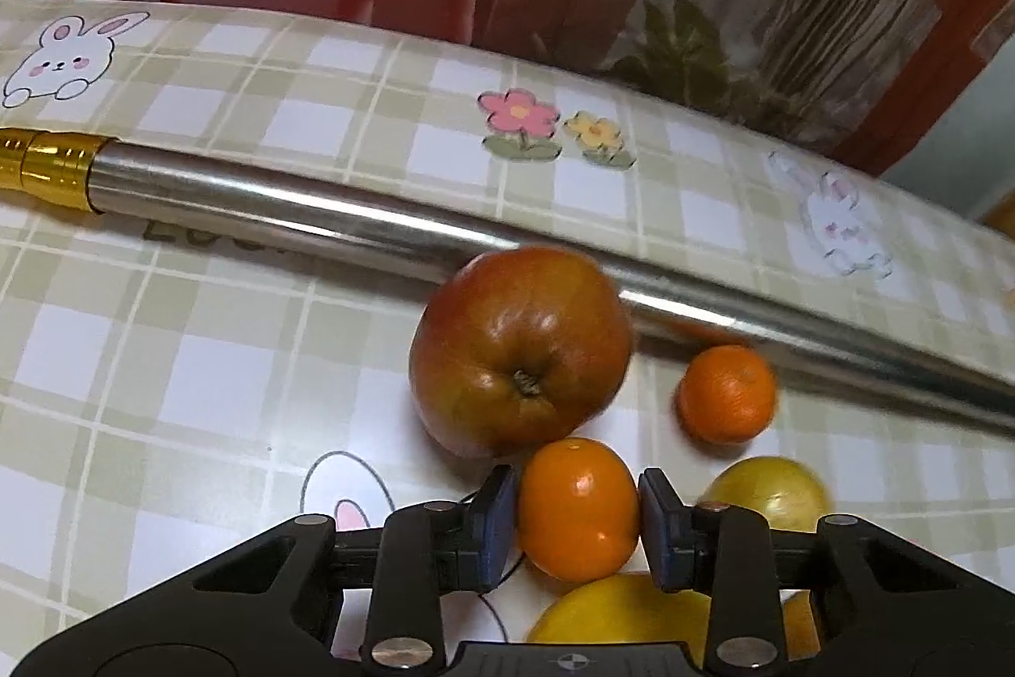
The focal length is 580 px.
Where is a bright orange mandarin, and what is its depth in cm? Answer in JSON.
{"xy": [578, 495], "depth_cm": 13.4}
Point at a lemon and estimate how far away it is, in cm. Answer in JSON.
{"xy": [770, 484], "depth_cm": 17.7}
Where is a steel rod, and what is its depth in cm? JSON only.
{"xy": [226, 199], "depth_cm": 17.2}
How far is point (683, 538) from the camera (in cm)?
10.4
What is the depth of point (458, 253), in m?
0.194
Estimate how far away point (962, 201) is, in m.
0.949
